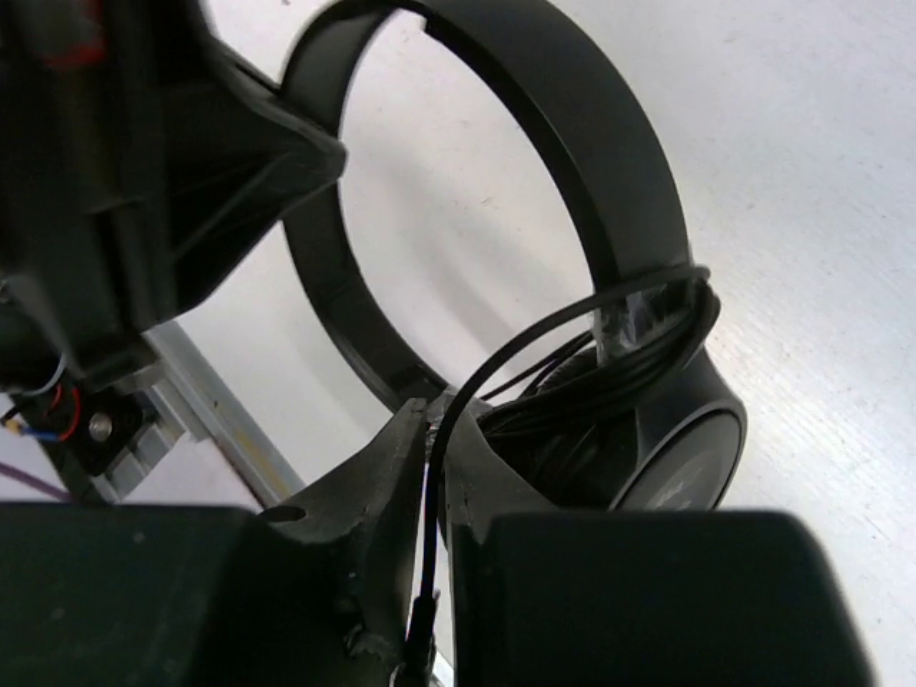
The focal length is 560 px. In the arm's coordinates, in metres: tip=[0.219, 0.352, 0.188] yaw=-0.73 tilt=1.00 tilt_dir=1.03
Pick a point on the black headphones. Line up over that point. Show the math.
Black headphones: at (538, 46)
Spot straight below the gripper: (535, 407)
Offset right in the image ≈ 0.036 m
Offset up in the image ≈ 0.068 m
Image right, in the arm's axes = (cos(yaw), sin(yaw)) = (cos(-0.73), sin(-0.73)) = (0.745, -0.667)
Image up, in the arm's axes = (-sin(yaw), cos(yaw)) = (0.667, 0.745)
Move = offset right × image right + offset up × image up = 0.036 × (0.745, -0.667) + 0.068 × (0.667, 0.745) = (0.072, 0.027) m
Goal = tip + move = (0.219, 0.352) + (0.072, 0.027) = (0.291, 0.379) m
Distance to move = √(0.072² + 0.027²) = 0.077 m
Already lined up (within 0.02 m)? 0.077 ≥ 0.02, so no
